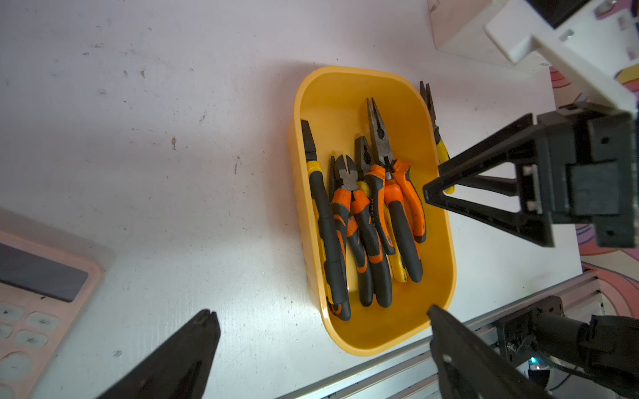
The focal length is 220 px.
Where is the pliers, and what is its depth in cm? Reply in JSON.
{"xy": [387, 178], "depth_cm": 26.3}
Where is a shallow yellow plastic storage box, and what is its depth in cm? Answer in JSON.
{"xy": [333, 92], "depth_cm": 23.4}
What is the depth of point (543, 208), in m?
0.134
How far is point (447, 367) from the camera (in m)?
0.082
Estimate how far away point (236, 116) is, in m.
0.228
